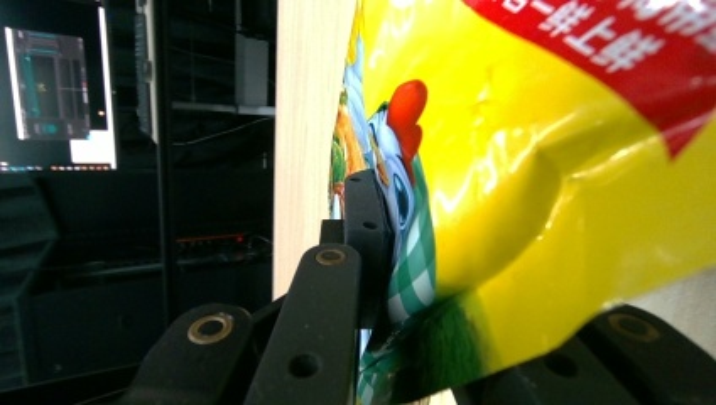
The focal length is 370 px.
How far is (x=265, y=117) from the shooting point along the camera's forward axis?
1.80m

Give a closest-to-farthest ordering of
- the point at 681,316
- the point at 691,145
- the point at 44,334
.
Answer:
the point at 691,145
the point at 681,316
the point at 44,334

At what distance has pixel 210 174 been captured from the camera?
5.647 ft

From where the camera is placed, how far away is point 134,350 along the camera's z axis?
5.556 feet

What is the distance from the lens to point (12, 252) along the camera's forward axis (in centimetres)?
190.7

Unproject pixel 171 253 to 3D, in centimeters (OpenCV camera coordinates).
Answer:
(-74.1, 20.3, 145.2)

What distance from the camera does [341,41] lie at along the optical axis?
0.37 m

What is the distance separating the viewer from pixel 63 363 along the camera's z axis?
1574 millimetres

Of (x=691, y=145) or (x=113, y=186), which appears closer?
(x=691, y=145)

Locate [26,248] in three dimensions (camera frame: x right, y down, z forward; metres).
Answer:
(-1.762, 0.244, 1.932)

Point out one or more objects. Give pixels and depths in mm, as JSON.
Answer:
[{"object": "lit monitor", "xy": [58, 83], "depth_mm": 1540}]

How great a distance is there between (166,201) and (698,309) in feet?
4.77

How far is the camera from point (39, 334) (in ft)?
5.01

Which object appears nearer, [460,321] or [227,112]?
[460,321]

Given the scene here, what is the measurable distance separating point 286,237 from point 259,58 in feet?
4.20

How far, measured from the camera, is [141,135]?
1794 millimetres

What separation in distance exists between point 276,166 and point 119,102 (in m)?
1.60

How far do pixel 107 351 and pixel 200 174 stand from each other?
2.960 feet
